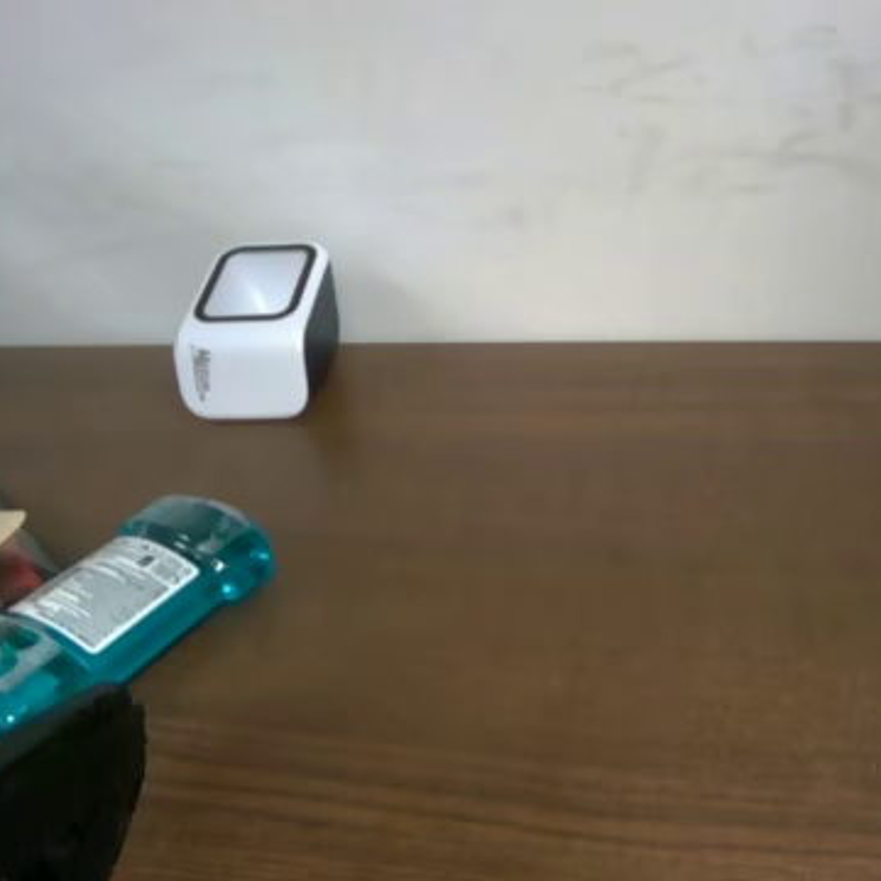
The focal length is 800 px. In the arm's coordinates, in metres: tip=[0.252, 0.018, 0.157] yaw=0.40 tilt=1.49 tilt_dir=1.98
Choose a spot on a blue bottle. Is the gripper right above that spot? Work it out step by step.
Blue bottle: at (189, 554)
Spot straight below the gripper: below the image
Offset right in the image ≈ -0.158 m
Offset up in the image ≈ 0.219 m
Image right, in the arm's axes = (cos(yaw), sin(yaw)) = (cos(0.40), sin(0.40)) = (0.921, 0.389)
Image up, in the arm's axes = (-sin(yaw), cos(yaw)) = (-0.389, 0.921)
Move = offset right × image right + offset up × image up = -0.158 × (0.921, 0.389) + 0.219 × (-0.389, 0.921) = (-0.231, 0.140) m
Target = tip + move = (0.252, 0.018) + (-0.231, 0.140) = (0.021, 0.158) m
Length of the move = √((-0.231)² + 0.140²) = 0.270 m
Lined up (within 0.02 m)? 0.270 ≥ 0.02, so no
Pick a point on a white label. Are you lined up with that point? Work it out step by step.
White label: at (128, 576)
Spot straight below the gripper: below the image
Offset right in the image ≈ -0.179 m
Offset up in the image ≈ 0.201 m
Image right, in the arm's axes = (cos(yaw), sin(yaw)) = (cos(0.40), sin(0.40)) = (0.921, 0.389)
Image up, in the arm's axes = (-sin(yaw), cos(yaw)) = (-0.389, 0.921)
Move = offset right × image right + offset up × image up = -0.179 × (0.921, 0.389) + 0.201 × (-0.389, 0.921) = (-0.243, 0.115) m
Target = tip + move = (0.252, 0.018) + (-0.243, 0.115) = (0.009, 0.133) m
Length of the move = √((-0.243)² + 0.115²) = 0.269 m
Lined up (within 0.02 m)? 0.269 ≥ 0.02, so no
